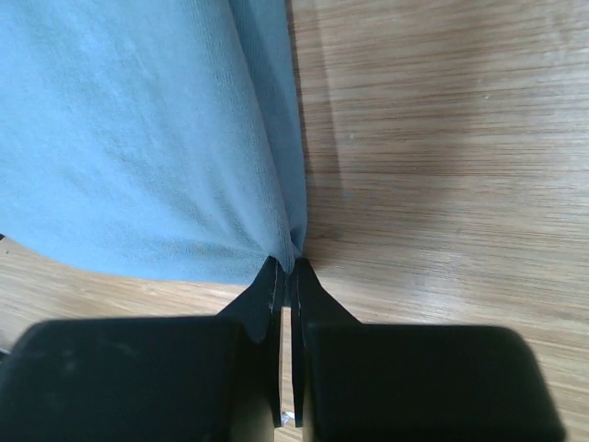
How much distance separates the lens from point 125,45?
117 millimetres

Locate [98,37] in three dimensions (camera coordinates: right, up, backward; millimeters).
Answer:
(-66, 61, -119)

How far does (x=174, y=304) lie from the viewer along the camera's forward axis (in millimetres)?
217

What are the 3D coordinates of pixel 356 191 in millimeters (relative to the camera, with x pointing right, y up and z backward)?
(20, 10, -122)

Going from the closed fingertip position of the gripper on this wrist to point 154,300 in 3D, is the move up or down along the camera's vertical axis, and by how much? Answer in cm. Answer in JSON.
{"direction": "down", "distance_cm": 3.2}

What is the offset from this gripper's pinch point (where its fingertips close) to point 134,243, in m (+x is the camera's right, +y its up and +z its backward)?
(-0.077, 0.007, -0.028)

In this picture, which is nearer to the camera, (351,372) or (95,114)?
(351,372)

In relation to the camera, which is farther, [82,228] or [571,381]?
[82,228]

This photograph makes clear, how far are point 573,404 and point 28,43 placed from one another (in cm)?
24.3

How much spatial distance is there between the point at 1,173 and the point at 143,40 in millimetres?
138

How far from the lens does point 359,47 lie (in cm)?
9.6

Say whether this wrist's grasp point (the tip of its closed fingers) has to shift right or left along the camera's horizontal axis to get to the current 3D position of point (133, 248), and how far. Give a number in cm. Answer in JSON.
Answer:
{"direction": "left", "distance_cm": 7.9}

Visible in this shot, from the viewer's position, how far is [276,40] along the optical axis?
0.335 feet

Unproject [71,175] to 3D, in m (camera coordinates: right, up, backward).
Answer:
(-0.104, 0.021, -0.166)

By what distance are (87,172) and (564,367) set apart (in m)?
0.20

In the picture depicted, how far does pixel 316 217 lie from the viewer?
0.14m

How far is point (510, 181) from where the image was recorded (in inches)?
3.91

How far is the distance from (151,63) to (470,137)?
0.10 meters

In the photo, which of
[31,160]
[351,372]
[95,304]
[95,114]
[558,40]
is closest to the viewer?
[351,372]

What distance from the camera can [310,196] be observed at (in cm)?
13.0

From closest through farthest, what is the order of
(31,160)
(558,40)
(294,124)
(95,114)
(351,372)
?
(351,372), (558,40), (294,124), (95,114), (31,160)

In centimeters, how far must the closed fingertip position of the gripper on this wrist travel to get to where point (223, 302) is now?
6.2

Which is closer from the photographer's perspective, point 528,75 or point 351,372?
point 351,372

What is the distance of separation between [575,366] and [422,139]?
0.321 feet

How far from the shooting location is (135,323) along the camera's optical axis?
3.5 centimetres

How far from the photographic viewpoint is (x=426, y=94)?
9.6 cm

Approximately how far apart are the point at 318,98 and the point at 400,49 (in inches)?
1.06
